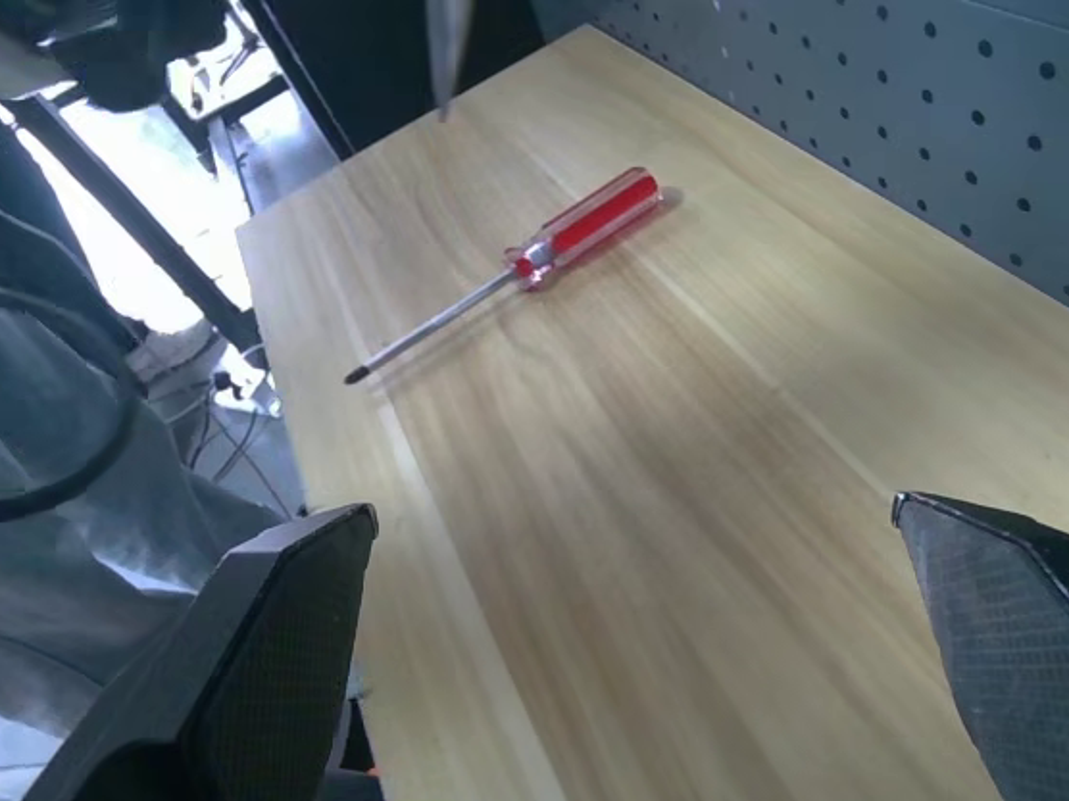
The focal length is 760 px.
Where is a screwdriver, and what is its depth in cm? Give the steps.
Position in the image: (623, 200)
Edges: (353, 383), (654, 179)
Size in the image = sqrt((654 - 353)^2 + (383 - 179)^2) = 364 px
True size: about 18.0 cm
Depth = focal length * true size / size in the image = 760 * 18.0 / 364 = 37.6 cm
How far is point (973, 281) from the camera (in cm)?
29.0
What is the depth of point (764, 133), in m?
0.391
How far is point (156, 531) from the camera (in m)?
0.857
